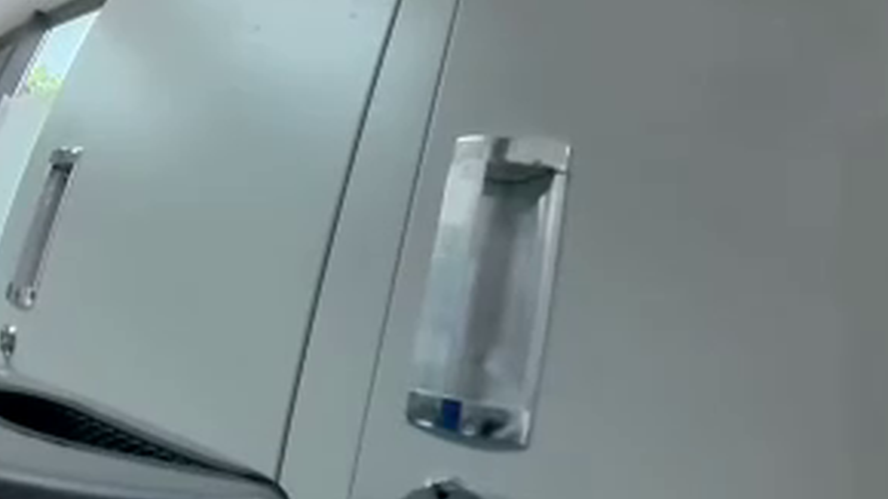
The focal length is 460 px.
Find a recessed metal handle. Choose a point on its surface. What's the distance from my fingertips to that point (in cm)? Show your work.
Where the fingertips would meet: pixel (417, 473), depth ≈ 10.7 cm
Recessed metal handle: pixel (488, 304), depth ≈ 15.5 cm
Forward = object depth − fingertip depth = 15.5 − 10.7 = 4.8 cm
Right of the fingertips ≈ 2.1 cm
Down from the fingertips ≈ -3.6 cm
Total distance = √(forward² + right² + down²) = √(4.8² + 2.1² + (-3.6)²) = 6.4 cm
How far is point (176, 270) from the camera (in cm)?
20.0
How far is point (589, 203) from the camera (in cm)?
15.7
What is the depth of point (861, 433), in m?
0.11
